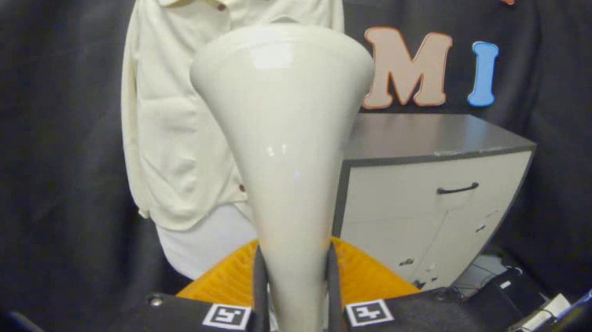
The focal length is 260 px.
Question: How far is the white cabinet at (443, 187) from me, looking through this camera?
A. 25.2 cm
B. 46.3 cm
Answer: B

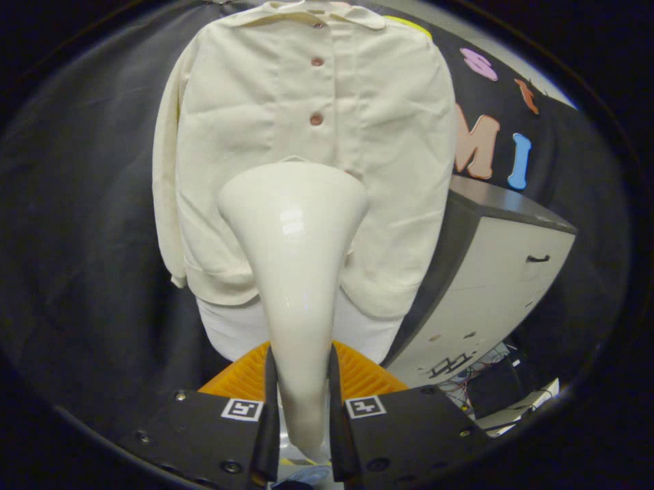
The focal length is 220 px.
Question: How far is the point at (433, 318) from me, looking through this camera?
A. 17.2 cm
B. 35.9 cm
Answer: B

